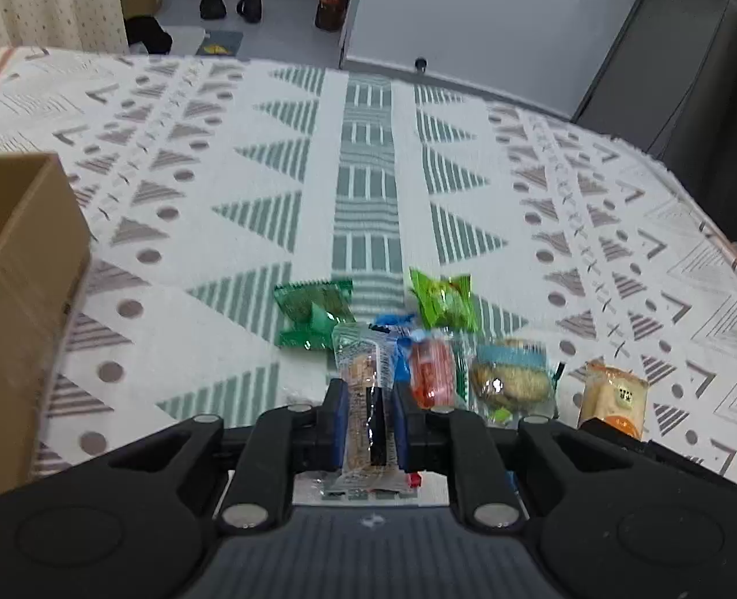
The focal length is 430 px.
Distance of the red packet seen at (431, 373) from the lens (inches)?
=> 10.3 in
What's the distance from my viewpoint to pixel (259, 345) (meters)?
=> 0.268 m
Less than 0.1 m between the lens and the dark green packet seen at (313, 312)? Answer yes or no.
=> no
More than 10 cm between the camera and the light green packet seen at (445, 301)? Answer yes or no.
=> yes
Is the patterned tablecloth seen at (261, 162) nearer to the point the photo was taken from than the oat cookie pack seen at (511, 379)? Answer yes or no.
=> no
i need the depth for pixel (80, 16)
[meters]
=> 0.536 m
